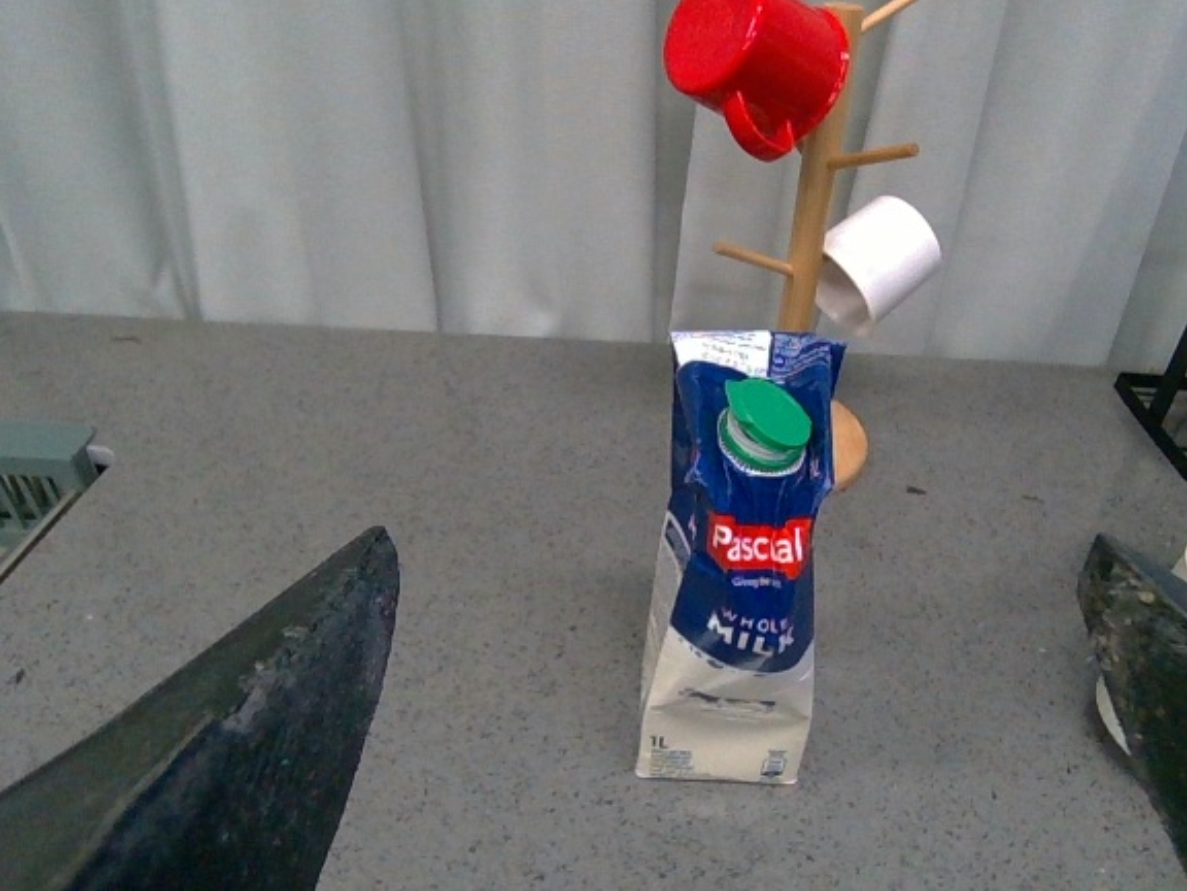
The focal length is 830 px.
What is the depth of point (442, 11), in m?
0.576
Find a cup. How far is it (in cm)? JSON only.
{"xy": [753, 54], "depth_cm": 38.4}
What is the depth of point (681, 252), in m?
0.650
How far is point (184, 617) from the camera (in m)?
0.436
